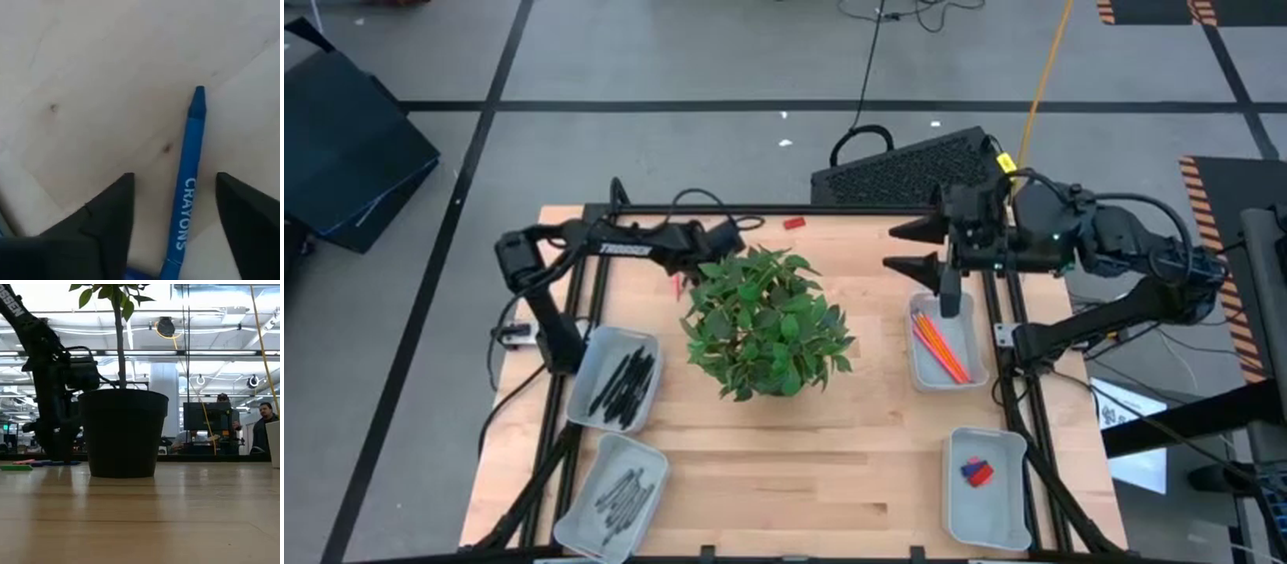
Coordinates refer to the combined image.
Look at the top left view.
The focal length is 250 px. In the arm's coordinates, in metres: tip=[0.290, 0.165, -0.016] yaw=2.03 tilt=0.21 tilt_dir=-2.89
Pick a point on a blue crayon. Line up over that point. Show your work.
Blue crayon: at (192, 148)
Going straight down, the gripper lands at: (176, 186)
Gap right in the image ≈ 0.005 m
Gap up in the image ≈ 0.019 m
Image right, in the arm's axes = (cos(yaw), sin(yaw)) = (cos(2.03), sin(2.03)) = (-0.443, 0.896)
Image up, in the arm's axes = (-sin(yaw), cos(yaw)) = (-0.896, -0.443)
Move = gap right × image right + gap up × image up = 0.005 × (-0.443, 0.896) + 0.019 × (-0.896, -0.443) = (-0.019, -0.004) m
Goal = tip + move = (0.290, 0.165) + (-0.019, -0.004) = (0.271, 0.161) m
Length of the move = √((-0.019)² + (-0.004)²) = 0.019 m
Lined up before moving (within 0.02 m)? 0.019 < 0.02, so yes
